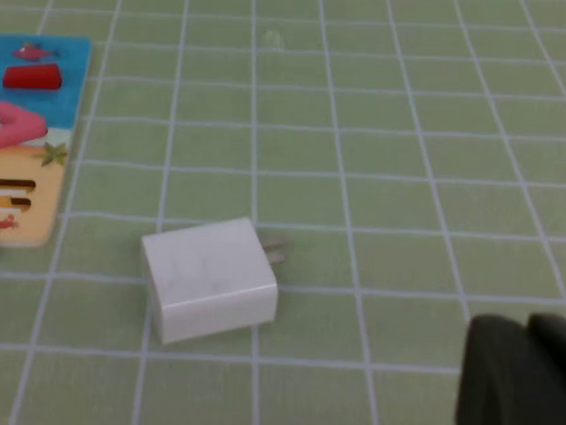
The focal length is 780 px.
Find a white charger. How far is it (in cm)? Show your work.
Location: (209, 279)
Edges: (150, 290), (271, 266)
Size in pixels = √((271 - 150)² + (290 - 266)²) = 123 px
Physical size ≈ 5.6 cm
Depth = focal length × physical size / size in pixels = 780 × 5.6 / 123 = 35.5 cm
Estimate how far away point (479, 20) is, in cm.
53.8
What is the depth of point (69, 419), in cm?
32.1
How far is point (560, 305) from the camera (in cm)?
36.9
